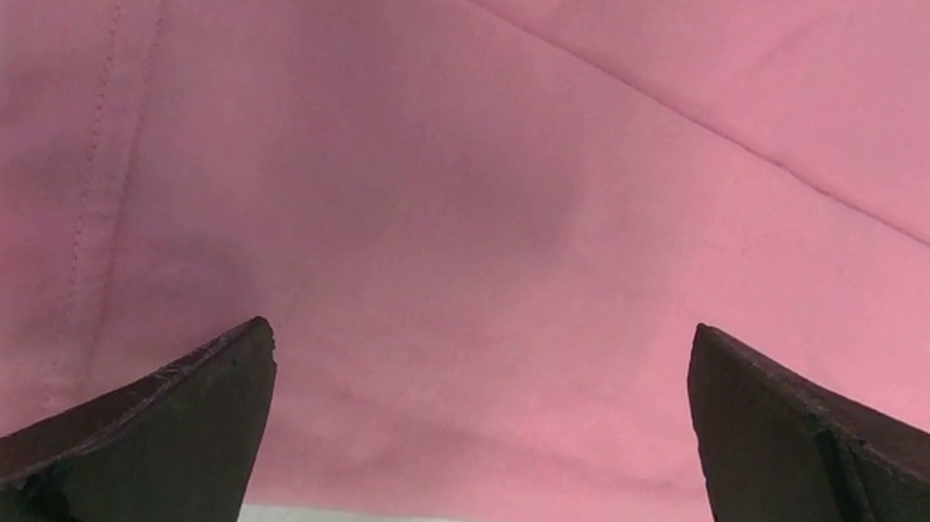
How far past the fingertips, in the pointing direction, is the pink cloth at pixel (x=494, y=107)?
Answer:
Approx. 4.7 cm.
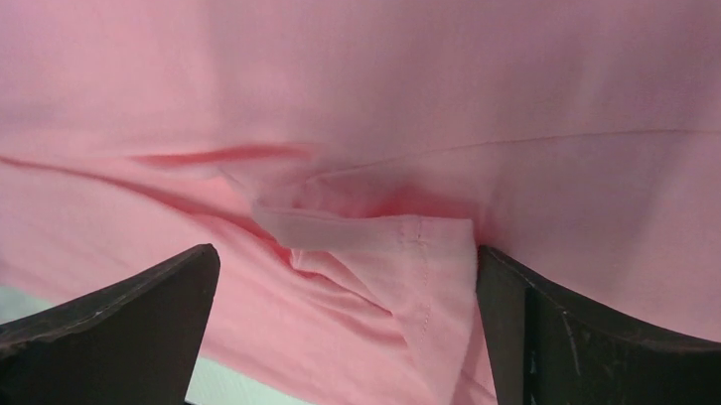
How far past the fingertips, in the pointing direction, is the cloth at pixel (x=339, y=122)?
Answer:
Approx. 4.2 cm.
